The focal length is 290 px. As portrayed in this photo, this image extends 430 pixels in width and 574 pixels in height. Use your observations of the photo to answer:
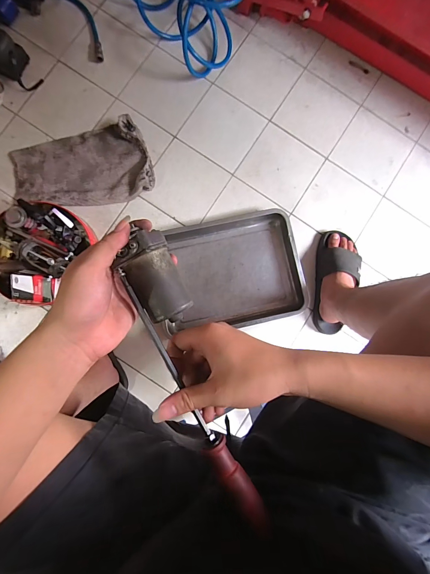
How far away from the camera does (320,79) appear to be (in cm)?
86.6

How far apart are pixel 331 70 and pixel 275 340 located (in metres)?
0.83

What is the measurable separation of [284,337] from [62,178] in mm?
754

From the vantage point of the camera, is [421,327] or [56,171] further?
[56,171]

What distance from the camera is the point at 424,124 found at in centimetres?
87.1

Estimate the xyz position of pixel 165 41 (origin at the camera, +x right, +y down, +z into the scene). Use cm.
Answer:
(-14.5, -72.1, 84.8)

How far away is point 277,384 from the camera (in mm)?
256

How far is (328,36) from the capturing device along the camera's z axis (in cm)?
86.6

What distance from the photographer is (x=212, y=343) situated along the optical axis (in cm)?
27.4

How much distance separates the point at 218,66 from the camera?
84.2 centimetres

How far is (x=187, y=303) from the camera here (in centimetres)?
30.3

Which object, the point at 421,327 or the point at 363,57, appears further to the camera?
the point at 363,57

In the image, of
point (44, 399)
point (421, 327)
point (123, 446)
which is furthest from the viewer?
point (123, 446)

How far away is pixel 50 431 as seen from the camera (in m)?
0.34

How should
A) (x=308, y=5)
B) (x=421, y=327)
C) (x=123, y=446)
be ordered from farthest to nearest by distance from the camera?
1. (x=308, y=5)
2. (x=123, y=446)
3. (x=421, y=327)

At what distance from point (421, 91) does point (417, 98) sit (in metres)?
0.02

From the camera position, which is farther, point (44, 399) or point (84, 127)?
point (84, 127)

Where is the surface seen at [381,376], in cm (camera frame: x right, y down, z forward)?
(14.6, 7.8, 25.3)

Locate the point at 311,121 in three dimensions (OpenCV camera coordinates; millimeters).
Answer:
(283, -486, 850)

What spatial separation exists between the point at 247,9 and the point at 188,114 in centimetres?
35.6

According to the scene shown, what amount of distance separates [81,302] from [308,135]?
85.1 cm

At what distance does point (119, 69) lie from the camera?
0.83 meters

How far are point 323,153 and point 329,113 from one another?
0.13m
